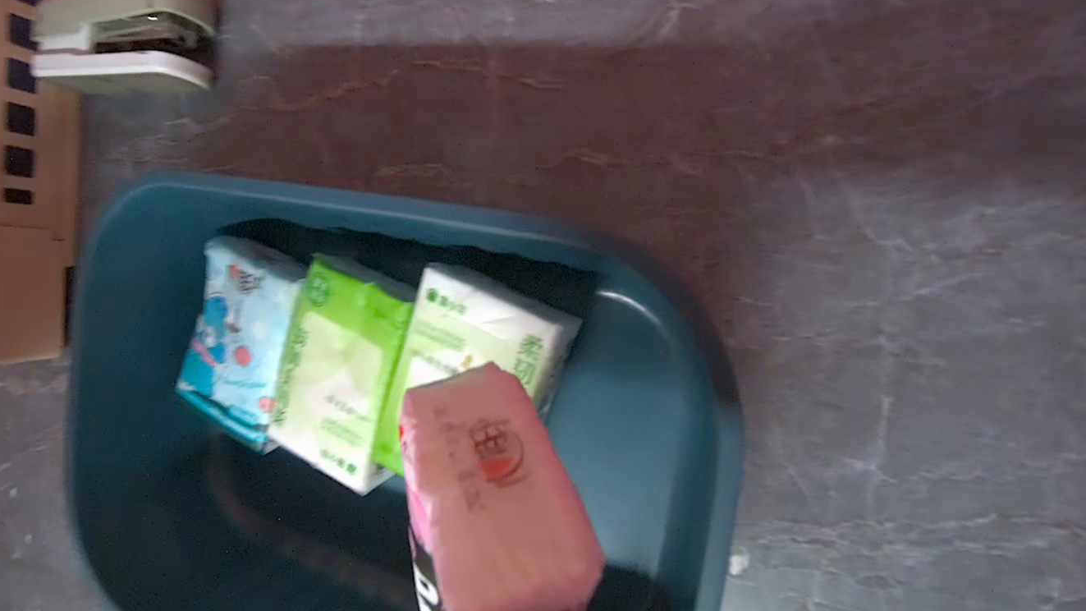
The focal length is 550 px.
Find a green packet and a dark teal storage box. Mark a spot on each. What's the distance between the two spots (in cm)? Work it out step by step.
Green packet: pixel (355, 306), depth ≈ 20.7 cm
Dark teal storage box: pixel (240, 557), depth ≈ 25.5 cm
Difference across the image ≈ 12.6 cm
Depth difference = 25.5 − 20.7 = 4.8 cm
Distance = √(difference across the image² + depth difference²) = √(12.6² + 4.8²) = 13.5 cm
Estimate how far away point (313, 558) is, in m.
0.254
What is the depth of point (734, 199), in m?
0.185
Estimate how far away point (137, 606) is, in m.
0.216
